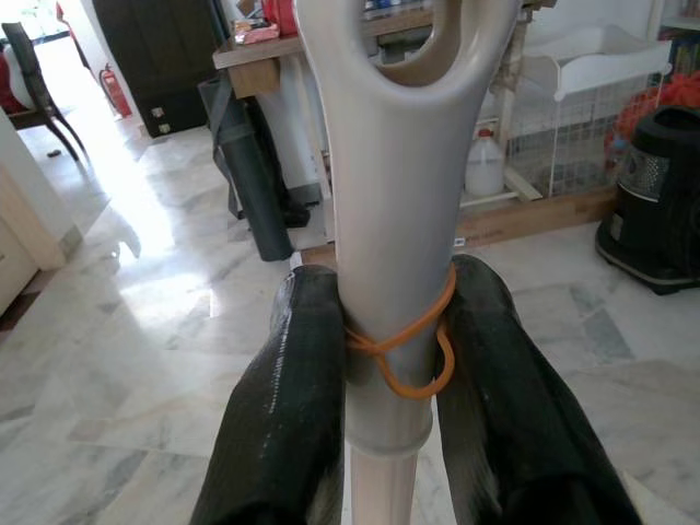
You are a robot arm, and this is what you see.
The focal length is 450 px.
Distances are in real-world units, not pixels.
the point at [223, 106] ↔ the point at [351, 269] distance:
1308 mm.
the point at [30, 415] z distance from camera:
1139 mm.
the point at [223, 106] distance from lens:
1249 mm.
